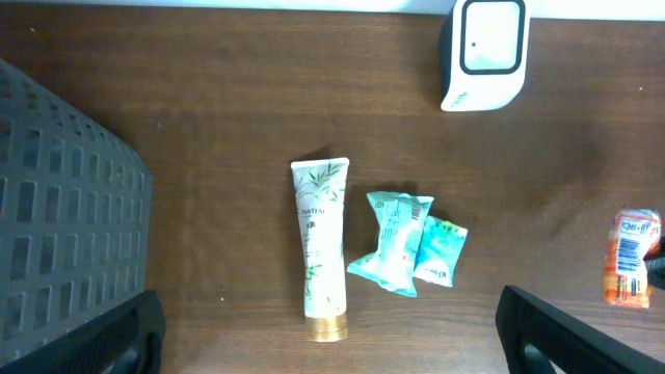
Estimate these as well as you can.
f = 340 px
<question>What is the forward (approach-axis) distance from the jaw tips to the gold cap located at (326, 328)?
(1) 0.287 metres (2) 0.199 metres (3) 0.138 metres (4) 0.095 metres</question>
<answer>(2)</answer>
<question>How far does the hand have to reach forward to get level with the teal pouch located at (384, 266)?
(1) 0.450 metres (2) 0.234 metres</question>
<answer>(2)</answer>
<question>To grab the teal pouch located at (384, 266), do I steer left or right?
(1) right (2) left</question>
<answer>(1)</answer>
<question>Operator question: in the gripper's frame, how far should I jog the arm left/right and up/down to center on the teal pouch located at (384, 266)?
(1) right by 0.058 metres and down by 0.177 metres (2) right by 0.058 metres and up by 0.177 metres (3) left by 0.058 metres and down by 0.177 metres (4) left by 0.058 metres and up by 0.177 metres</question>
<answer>(1)</answer>
